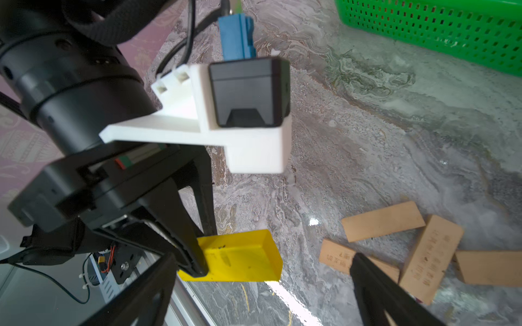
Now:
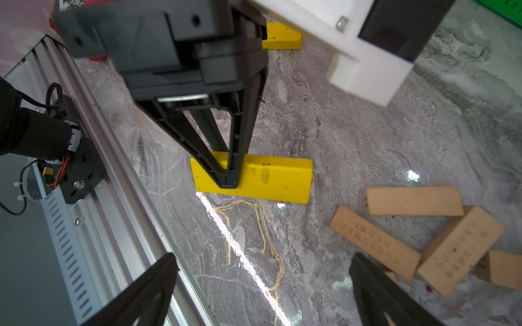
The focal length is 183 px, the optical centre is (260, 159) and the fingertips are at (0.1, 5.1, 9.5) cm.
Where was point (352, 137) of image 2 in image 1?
[323, 175]
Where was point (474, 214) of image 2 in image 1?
[434, 222]
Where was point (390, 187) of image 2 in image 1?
[359, 214]
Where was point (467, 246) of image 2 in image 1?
[436, 253]
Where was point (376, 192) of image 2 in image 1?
[350, 221]
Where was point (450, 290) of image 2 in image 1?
[433, 297]
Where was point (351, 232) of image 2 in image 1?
[337, 262]
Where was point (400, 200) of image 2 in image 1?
[370, 224]
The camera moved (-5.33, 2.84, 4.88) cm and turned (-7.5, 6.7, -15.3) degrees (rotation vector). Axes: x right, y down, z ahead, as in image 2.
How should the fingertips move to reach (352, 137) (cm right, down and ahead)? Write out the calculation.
Same point in image 1: (323, 175)
Lens distortion: small
With the camera's turn undone = (323, 175) rotated by (7.5, -6.7, 15.3) degrees = (297, 164)
Disparity in x = 297 - 352 = -55 px
Pixels from centre = 297 - 260 = 37 px
Depth = (focal length * move right - pixels from centre * move ahead) / disparity = (183 * (-5.33) - 37 * 4.88) / (-55) = (-975.39 - 180.56) / (-55) = -1155.95 / (-55) = 21.0 cm
Right of the camera = (x - centre x) * depth / focal length = (352 - 260) * 21.0 / 183 = 10.6 cm
Down from the camera = (y - centre y) * depth / focal length = (137 - 159) * 21.0 / 183 = -2.5 cm
From the fingertips = (right, down, depth) - fingertips = (10.6, -2.5, 21.0) - (0.1, 5.1, 9.5) = (10.5, -7.6, 11.5) cm
If I closed now, would that point be between the fingertips? no
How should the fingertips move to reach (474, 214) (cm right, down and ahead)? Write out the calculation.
Same point in image 1: (434, 222)
Lens distortion: small
With the camera's turn undone = (434, 222) rotated by (7.5, -6.7, 15.3) degrees = (375, 227)
Disparity in x = 375 - 474 = -99 px
Pixels from centre = 375 - 260 = 115 px
Depth = (focal length * move right - pixels from centre * move ahead) / disparity = (183 * (-5.33) - 115 * 4.88) / (-99) = (-975.39 - 561.2) / (-99) = -1536.59 / (-99) = 15.5 cm
Right of the camera: about 18.2 cm
Down from the camera: about 4.4 cm
From the fingertips = (right, down, depth) - fingertips = (18.2, 4.4, 15.5) - (0.1, 5.1, 9.5) = (18.1, -0.7, 6.0) cm
If I closed now, would that point be between the fingertips? no
